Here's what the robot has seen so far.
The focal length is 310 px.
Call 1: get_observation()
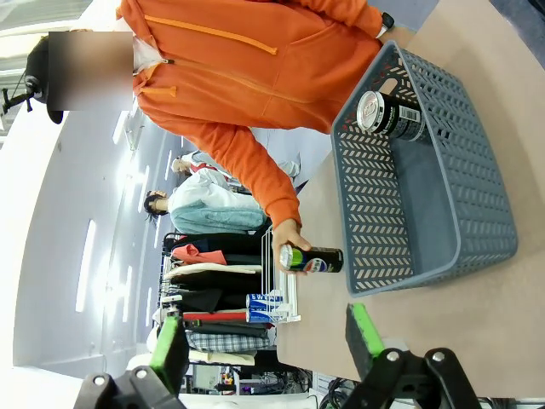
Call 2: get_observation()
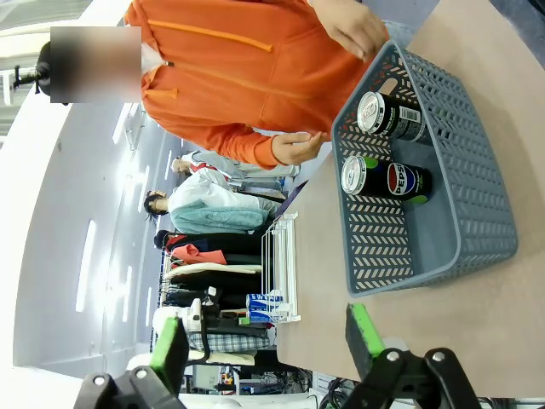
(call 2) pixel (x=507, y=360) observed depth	252 mm
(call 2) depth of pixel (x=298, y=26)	501 mm
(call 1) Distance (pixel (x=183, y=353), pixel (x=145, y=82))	609 mm
